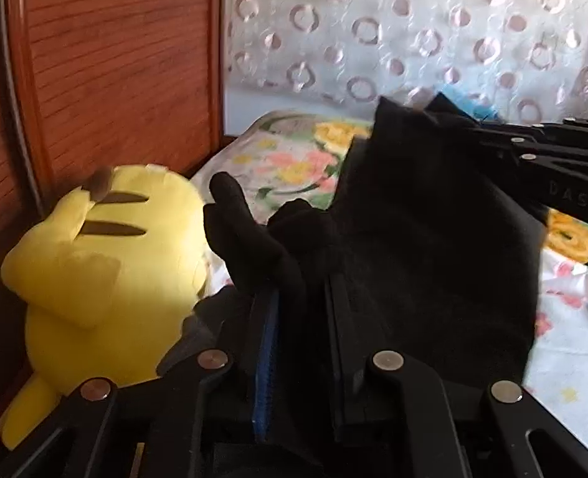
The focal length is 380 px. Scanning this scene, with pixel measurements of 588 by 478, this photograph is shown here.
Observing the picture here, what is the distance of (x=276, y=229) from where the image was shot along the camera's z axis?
0.123m

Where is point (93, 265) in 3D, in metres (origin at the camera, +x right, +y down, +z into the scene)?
(-0.206, 0.032, 0.362)

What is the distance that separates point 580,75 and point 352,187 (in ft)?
6.555

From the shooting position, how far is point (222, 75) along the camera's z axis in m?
1.099

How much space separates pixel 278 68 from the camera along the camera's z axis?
6.095 ft

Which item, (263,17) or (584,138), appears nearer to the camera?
(584,138)

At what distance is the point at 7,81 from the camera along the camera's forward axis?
0.401 metres

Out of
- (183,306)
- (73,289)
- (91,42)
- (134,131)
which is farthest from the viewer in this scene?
(134,131)

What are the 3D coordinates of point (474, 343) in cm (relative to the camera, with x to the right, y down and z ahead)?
(7.4, 4.5, 14.4)

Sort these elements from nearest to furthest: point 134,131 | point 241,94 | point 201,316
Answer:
point 201,316 → point 134,131 → point 241,94

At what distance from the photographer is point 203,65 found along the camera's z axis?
3.235ft

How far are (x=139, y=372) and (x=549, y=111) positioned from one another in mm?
2050

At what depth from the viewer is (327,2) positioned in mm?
1602

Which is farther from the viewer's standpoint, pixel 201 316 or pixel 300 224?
pixel 201 316

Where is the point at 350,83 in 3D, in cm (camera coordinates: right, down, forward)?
(28.5, -77.0, 181.3)

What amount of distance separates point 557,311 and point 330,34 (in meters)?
1.743

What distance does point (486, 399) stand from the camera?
0.066m

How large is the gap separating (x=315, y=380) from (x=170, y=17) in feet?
2.887

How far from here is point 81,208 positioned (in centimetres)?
46.5

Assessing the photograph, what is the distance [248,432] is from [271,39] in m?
1.998

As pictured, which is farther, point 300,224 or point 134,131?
point 134,131

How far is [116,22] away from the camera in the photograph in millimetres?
582

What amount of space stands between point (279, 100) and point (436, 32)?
885 mm
